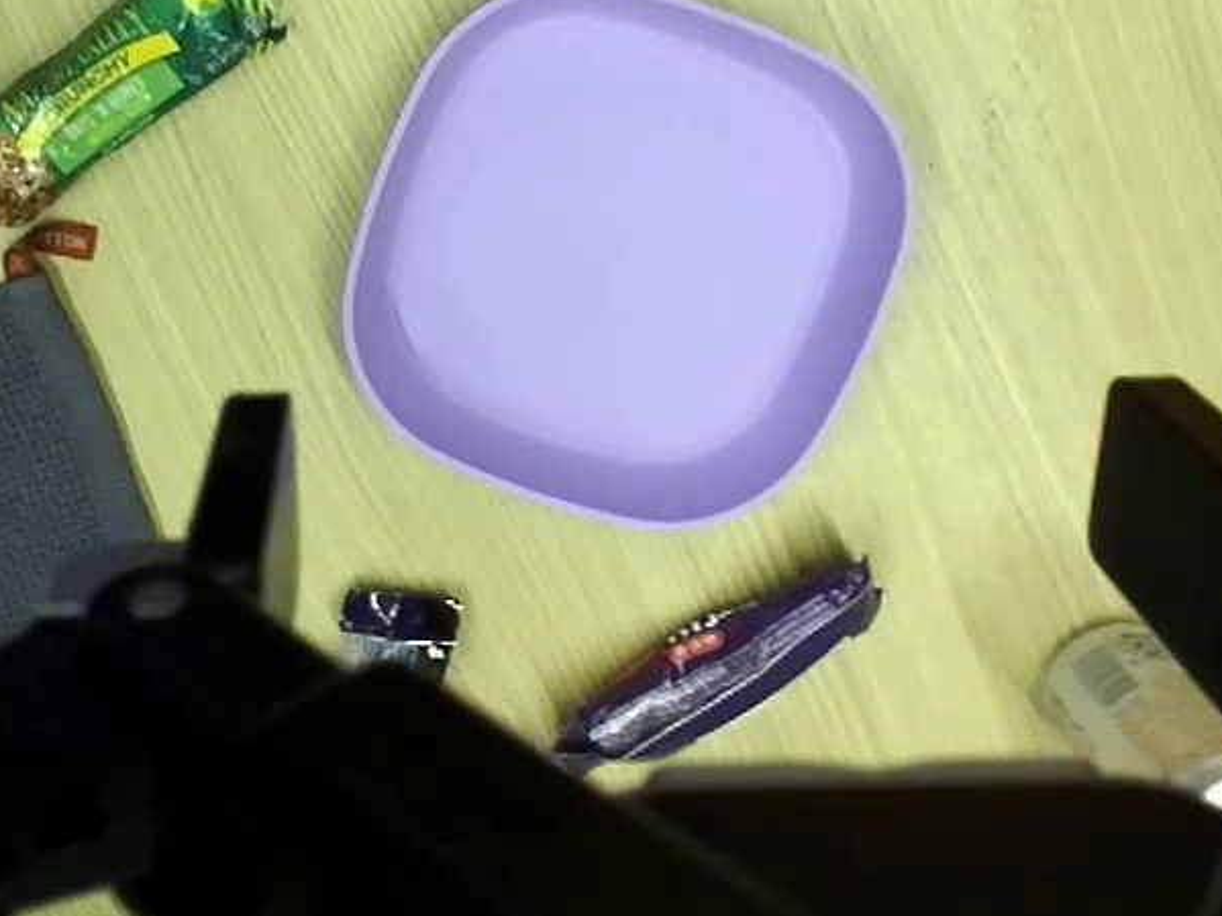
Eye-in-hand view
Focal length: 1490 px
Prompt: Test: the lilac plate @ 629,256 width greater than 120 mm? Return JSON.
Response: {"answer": true}

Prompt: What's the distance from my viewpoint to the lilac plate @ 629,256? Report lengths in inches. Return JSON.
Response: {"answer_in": 21.5}

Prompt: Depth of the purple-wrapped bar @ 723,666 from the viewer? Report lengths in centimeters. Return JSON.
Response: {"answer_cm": 55.8}

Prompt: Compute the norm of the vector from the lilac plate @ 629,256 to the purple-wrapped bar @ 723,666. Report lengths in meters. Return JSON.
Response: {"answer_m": 0.158}

